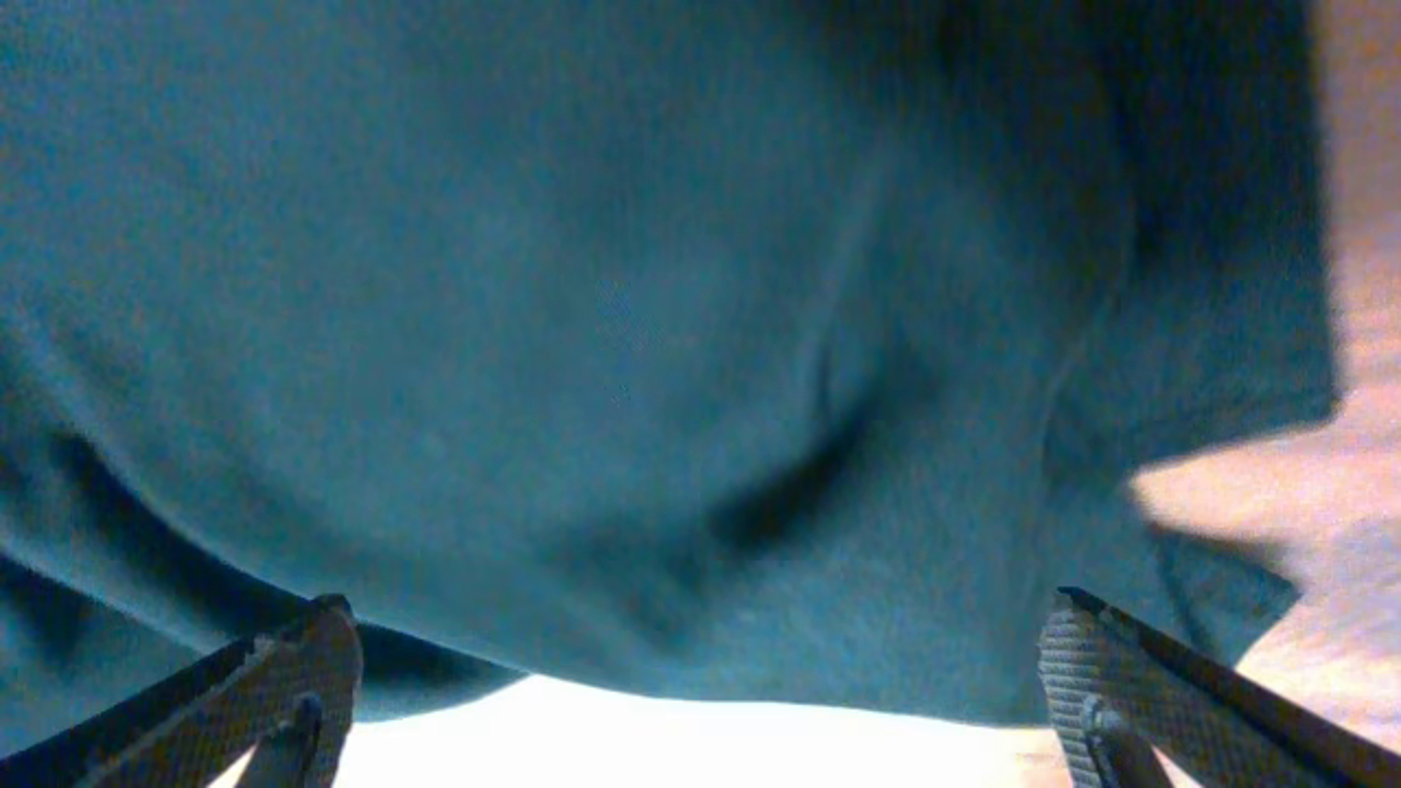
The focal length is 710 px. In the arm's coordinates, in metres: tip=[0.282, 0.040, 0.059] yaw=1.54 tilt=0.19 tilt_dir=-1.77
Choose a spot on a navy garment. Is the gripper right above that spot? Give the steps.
Navy garment: pixel (644, 335)
Spot straight below the gripper: (754, 427)
Error right in the image: about -0.025 m
Error up in the image: about 0.020 m
Image right, in the arm's axes = (cos(yaw), sin(yaw)) = (cos(1.54), sin(1.54)) = (0.031, 1.000)
Image up, in the arm's axes = (-sin(yaw), cos(yaw)) = (-1.000, 0.031)
Move = error right * image right + error up * image up = -0.025 * (0.031, 1.000) + 0.020 * (-1.000, 0.031) = (-0.021, -0.024) m
New position = tip + move = (0.282, 0.040) + (-0.021, -0.024) = (0.261, 0.016) m
Length of the move = sqrt((-0.021)^2 + (-0.024)^2) = 0.032 m
Lined up (within 0.02 m)? 0.032 >= 0.02, so no
